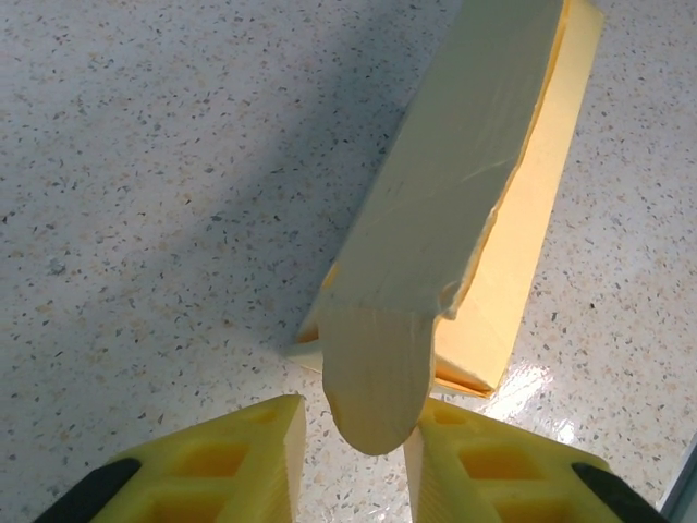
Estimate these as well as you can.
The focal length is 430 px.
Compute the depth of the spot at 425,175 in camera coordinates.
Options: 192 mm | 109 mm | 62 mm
109 mm
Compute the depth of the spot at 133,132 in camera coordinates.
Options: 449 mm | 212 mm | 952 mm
212 mm
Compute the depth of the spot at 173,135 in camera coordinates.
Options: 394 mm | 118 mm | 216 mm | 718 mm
216 mm
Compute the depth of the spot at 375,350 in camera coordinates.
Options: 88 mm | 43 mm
88 mm
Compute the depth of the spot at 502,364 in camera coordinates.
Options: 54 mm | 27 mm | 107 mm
107 mm
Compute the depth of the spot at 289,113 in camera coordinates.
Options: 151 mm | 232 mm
232 mm
